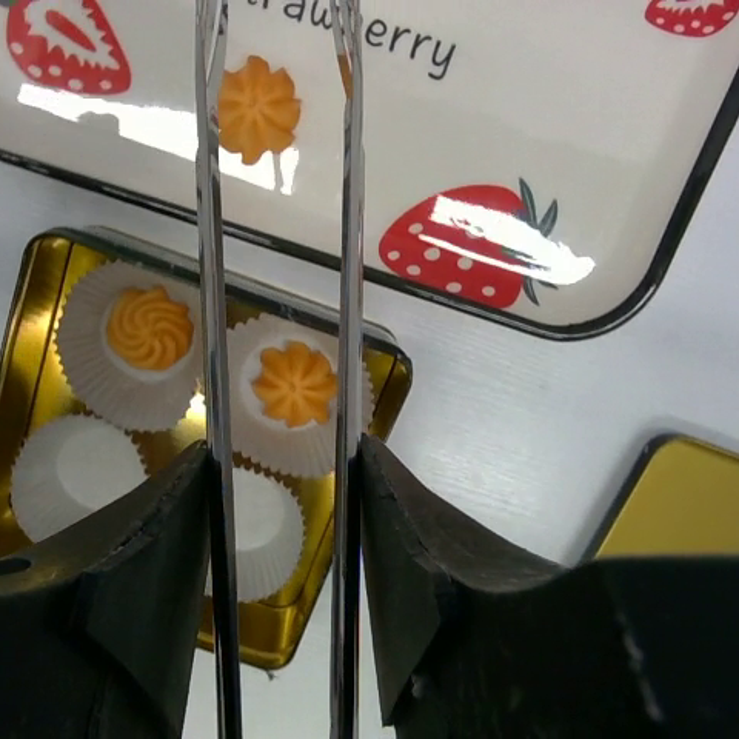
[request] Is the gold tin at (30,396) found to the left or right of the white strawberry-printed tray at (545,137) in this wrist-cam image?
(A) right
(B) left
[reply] (B) left
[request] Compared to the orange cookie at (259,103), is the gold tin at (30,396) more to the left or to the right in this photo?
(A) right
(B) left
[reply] (B) left
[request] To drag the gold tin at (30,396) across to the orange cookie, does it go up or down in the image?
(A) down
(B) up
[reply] (B) up
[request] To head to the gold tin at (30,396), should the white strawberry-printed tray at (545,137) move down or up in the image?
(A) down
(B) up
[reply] (A) down
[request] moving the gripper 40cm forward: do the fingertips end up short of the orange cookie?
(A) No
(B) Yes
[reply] (A) No
